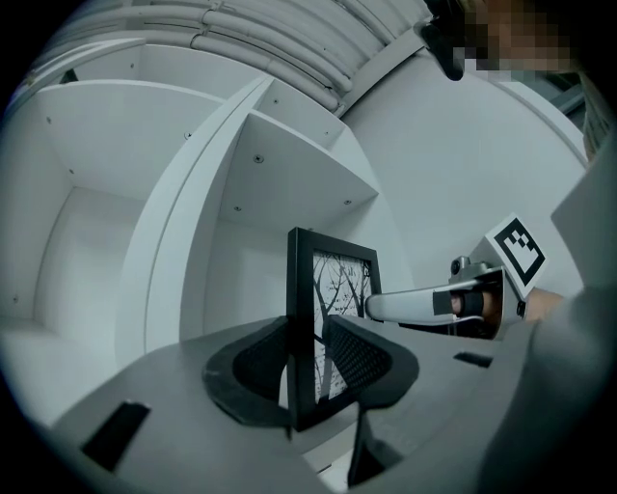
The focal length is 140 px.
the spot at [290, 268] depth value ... 10.7 cm
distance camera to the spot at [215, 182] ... 8.9 cm
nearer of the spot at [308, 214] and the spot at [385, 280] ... the spot at [385, 280]
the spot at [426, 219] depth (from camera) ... 45.8 cm
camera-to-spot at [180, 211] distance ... 5.9 cm
